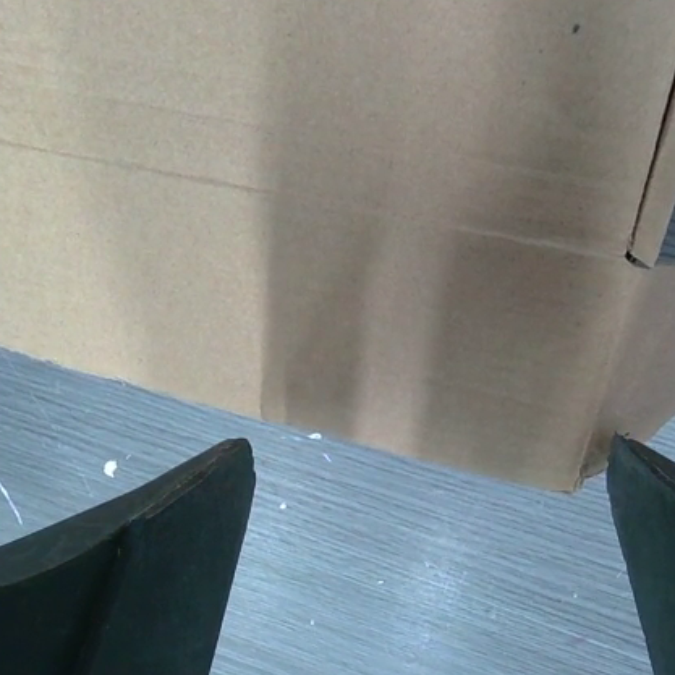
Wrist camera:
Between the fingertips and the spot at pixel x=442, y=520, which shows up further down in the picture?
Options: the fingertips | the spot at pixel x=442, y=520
the spot at pixel x=442, y=520
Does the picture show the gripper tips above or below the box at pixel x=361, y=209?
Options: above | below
below
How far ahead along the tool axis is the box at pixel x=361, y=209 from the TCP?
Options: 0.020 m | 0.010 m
0.020 m
